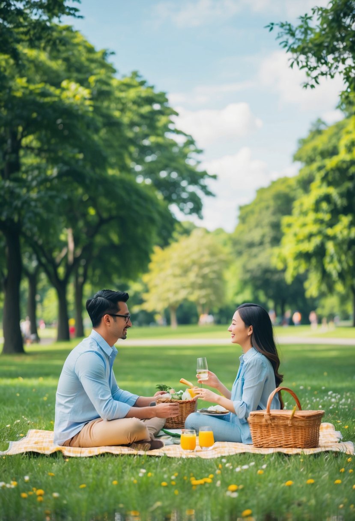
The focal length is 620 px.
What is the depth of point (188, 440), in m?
5.95
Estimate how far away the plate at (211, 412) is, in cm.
665.6
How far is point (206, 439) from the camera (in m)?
5.91
